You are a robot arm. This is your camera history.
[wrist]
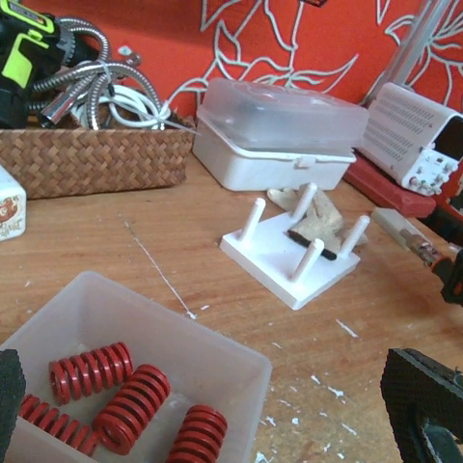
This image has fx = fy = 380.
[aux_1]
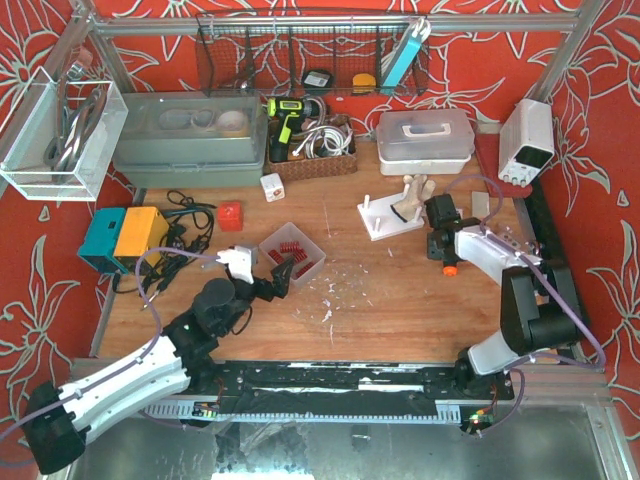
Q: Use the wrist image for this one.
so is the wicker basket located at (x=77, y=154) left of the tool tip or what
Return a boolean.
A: True
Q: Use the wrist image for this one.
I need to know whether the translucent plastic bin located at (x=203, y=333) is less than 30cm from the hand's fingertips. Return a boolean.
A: True
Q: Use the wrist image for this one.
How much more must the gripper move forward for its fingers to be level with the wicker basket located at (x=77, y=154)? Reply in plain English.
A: Looking down the gripper's axis, the fingertips are behind the wicker basket located at (x=77, y=154) by 34.1cm.
